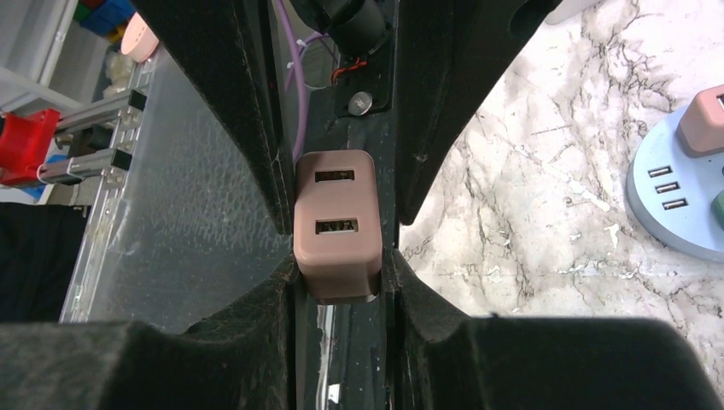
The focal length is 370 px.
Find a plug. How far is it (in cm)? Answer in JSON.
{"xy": [337, 224], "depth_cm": 11.1}
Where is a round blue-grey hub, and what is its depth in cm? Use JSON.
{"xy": [674, 196], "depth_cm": 24.1}
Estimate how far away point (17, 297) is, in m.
0.793
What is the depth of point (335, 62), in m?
0.461
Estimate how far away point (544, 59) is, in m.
0.339
